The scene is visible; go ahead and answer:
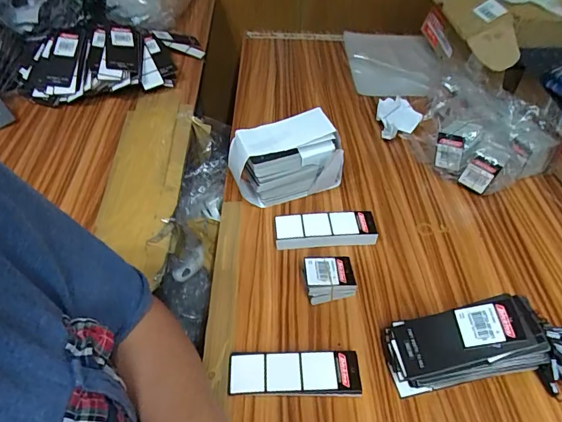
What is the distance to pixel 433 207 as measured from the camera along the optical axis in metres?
0.54

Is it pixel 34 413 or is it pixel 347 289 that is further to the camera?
pixel 347 289

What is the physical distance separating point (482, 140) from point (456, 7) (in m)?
0.33

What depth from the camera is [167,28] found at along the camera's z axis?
83.7cm

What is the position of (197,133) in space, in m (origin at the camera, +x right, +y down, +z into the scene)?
(-0.140, -0.129, 0.676)

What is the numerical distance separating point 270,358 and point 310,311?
0.07 metres

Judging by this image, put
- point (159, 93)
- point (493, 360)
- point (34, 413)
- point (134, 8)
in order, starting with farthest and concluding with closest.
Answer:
point (134, 8), point (159, 93), point (493, 360), point (34, 413)

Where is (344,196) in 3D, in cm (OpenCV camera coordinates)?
(8.9, -2.0, 57.1)

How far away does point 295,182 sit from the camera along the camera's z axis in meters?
0.52

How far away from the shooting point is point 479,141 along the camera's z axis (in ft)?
1.75

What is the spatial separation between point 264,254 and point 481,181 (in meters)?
0.30

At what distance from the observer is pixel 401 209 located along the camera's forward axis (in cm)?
52.8

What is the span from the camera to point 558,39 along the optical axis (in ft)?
1.98

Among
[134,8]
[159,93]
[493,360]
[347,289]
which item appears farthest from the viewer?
[134,8]

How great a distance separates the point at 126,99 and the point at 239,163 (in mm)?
325

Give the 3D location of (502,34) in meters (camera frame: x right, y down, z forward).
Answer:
(0.321, -0.256, 0.590)

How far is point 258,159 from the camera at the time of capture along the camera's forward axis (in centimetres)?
47.2

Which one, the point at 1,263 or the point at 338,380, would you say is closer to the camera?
the point at 1,263

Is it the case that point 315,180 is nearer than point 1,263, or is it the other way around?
point 1,263

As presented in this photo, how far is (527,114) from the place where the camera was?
0.56 m

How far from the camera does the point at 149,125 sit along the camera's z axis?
660mm

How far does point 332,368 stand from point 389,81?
1.952 feet
